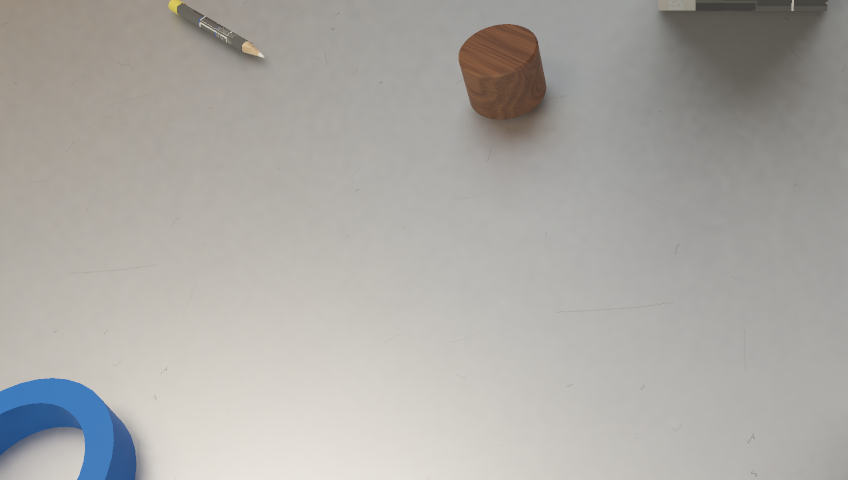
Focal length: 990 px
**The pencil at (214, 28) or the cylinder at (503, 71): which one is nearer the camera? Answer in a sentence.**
Depth-wise, of the pencil at (214, 28) and the cylinder at (503, 71), the nearer is the cylinder.

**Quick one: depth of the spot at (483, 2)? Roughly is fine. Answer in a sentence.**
The spot at (483, 2) appears at a camera distance of 66 cm.

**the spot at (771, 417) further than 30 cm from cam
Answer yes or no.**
Yes

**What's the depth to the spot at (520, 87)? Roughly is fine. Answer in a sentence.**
Seen from the camera, the spot at (520, 87) lies at a depth of 57 cm.

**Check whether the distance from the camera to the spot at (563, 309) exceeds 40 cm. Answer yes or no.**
Yes

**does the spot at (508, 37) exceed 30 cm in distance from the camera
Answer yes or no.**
Yes

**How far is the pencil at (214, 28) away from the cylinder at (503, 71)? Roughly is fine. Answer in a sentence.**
In the real scene, the pencil at (214, 28) and the cylinder at (503, 71) are separated by 25 cm, point to point.

